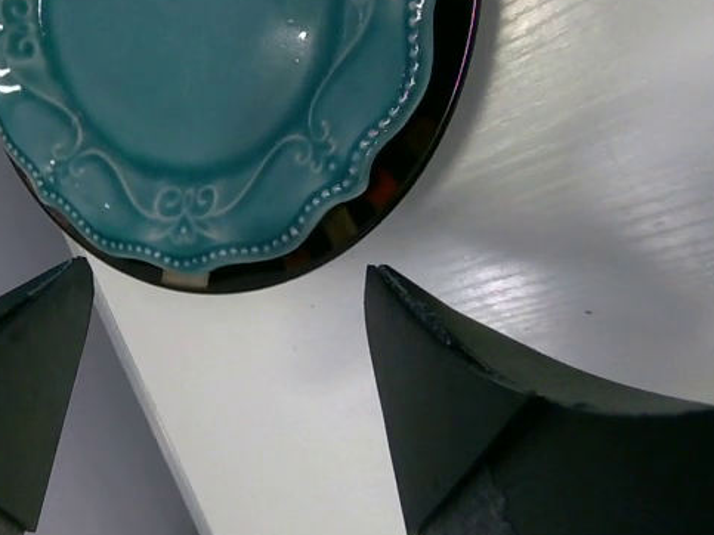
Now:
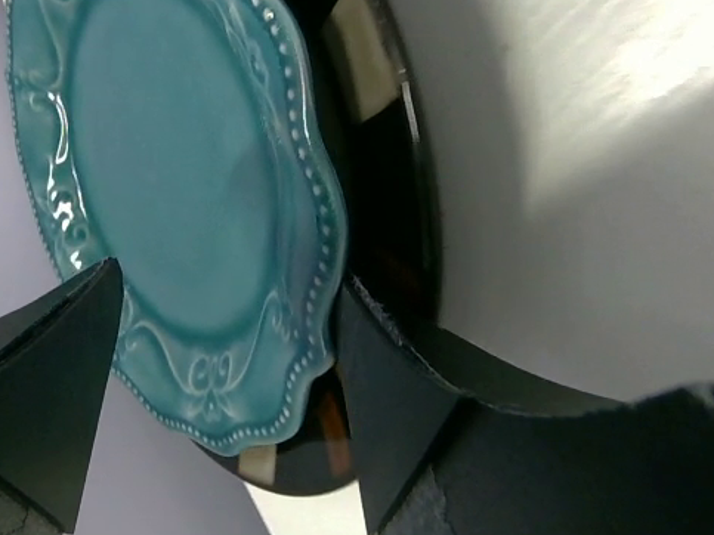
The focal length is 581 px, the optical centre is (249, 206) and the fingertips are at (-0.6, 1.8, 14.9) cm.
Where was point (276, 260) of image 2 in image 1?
[310, 106]
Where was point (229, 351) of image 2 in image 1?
[212, 185]
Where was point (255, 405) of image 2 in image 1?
[248, 228]
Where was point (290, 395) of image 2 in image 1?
[305, 217]
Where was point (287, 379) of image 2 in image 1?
[307, 203]
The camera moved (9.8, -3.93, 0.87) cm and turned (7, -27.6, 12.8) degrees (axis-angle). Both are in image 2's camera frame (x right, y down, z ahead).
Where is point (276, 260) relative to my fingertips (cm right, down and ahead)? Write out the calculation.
In image 1: (310, 106)
Lens distortion: small
Without the rotation = (310, 106) rotated by (-7, 27.6, -12.8) degrees = (607, 120)
Disparity in x = 607 - 276 = 331 px
Pixels from centre = 607 - 249 = 358 px
Depth = (focal length × move right - pixels from centre × move ahead) / disparity = (581 × 9.8 - 358 × 0.87) / 331 = (5693.8 - 311.46) / 331 = 5382.34 / 331 = 16.3 cm
Right of the camera = (x - centre x) × depth / focal length = (276 - 249) × 16.3 / 581 = 0.8 cm
Down from the camera = (y - centre y) × depth / focal length = (260 - 206) × 16.3 / 581 = 1.5 cm
From the fingertips = (right, down, depth) - fingertips = (0.8, 1.5, 16.3) - (-0.6, 1.8, 14.9) = (1.4, -0.3, 1.4) cm
Is that point where the fingertips would close? maybe
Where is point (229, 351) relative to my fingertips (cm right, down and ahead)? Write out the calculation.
In image 1: (212, 185)
Lens distortion: small
Without the rotation = (212, 185) rotated by (-7, 27.6, -12.8) degrees = (510, 234)
Disparity in x = 510 - 229 = 281 px
Pixels from centre = 510 - 249 = 261 px
Depth = (focal length × move right - pixels from centre × move ahead) / disparity = (581 × 9.8 - 261 × 0.87) / 281 = (5693.8 - 227.07) / 281 = 5466.73 / 281 = 19.5 cm
Right of the camera = (x - centre x) × depth / focal length = (229 - 249) × 19.5 / 581 = -0.7 cm
Down from the camera = (y - centre y) × depth / focal length = (351 - 206) × 19.5 / 581 = 4.9 cm
From the fingertips = (right, down, depth) - fingertips = (-0.7, 4.9, 19.5) - (-0.6, 1.8, 14.9) = (-0.1, 3.1, 4.6) cm
Is that point where the fingertips would close? no
